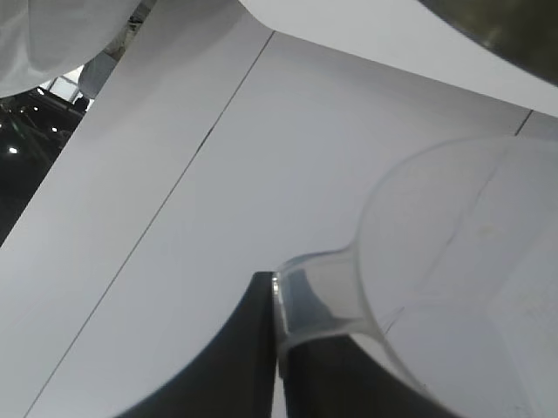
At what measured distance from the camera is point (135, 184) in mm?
621

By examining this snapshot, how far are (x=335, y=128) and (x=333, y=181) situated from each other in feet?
0.231

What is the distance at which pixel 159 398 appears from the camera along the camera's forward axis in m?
0.065

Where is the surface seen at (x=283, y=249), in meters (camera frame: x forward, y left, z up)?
(0.539, 0.001, -0.062)

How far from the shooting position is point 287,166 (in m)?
0.571

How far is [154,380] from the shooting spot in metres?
0.543

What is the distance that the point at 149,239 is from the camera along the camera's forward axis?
1.945ft

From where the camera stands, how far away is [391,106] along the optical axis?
21.68 inches

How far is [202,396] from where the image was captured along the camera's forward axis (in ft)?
0.211

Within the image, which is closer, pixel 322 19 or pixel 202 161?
pixel 322 19

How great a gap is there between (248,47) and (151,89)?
155 mm

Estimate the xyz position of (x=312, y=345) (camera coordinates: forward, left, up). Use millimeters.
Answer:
(83, -5, -27)

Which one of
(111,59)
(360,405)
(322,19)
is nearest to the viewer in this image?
(360,405)

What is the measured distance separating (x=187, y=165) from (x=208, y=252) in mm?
124

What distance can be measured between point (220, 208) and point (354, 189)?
0.173 meters

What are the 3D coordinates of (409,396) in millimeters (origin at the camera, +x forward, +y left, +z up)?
(65, -18, -29)

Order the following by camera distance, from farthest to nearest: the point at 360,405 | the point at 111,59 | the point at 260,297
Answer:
the point at 111,59 → the point at 260,297 → the point at 360,405

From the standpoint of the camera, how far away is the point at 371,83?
568 mm

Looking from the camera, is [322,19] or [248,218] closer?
[322,19]

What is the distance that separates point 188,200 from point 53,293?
0.734ft

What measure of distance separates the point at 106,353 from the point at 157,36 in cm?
45.2

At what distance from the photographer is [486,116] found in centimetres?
51.0

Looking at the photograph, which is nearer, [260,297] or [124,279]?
[260,297]
